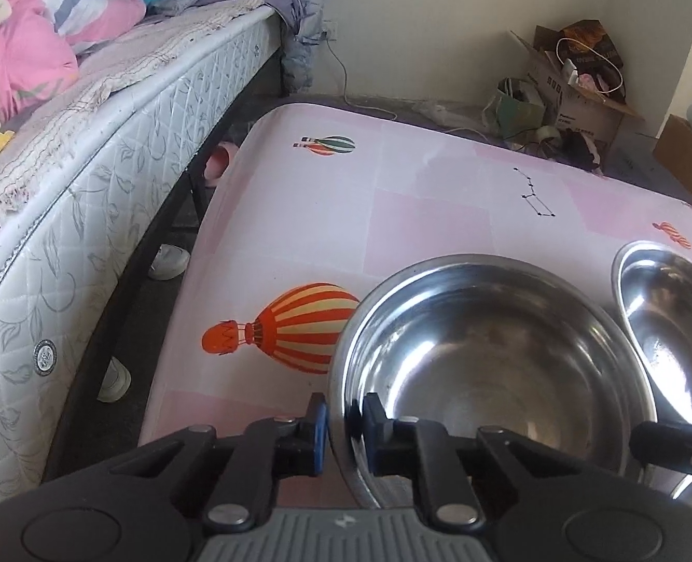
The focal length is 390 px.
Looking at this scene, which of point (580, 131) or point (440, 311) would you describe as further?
point (580, 131)

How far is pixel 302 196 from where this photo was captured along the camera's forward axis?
30.1 centimetres

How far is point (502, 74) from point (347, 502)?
175.6cm

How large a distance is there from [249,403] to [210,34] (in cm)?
81.1

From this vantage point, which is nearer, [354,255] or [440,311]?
[440,311]

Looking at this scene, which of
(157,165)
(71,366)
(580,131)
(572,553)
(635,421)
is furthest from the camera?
(580,131)

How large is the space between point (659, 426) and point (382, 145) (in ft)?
1.08

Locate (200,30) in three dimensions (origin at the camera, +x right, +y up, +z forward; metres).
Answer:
(-0.301, 0.534, 0.649)

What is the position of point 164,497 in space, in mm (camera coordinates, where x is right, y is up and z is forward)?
(-34, -40, 58)

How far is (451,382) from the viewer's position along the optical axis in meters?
0.18

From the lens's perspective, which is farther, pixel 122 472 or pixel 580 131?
pixel 580 131

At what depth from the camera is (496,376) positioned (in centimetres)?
18.3

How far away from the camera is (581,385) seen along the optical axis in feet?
0.56

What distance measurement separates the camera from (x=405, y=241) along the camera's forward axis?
27.9cm

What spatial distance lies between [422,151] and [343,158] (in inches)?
3.40

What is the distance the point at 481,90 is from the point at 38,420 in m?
1.81

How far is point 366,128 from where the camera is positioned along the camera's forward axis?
387 mm

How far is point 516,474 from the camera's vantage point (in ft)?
0.21

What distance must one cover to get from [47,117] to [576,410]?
643mm

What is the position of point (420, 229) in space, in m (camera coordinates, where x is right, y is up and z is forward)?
(0.057, 0.040, 0.290)

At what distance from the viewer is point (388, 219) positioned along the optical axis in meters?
0.29

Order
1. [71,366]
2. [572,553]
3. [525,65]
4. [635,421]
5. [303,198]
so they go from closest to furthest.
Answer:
[572,553]
[635,421]
[303,198]
[71,366]
[525,65]

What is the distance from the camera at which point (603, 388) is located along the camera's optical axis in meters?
0.16
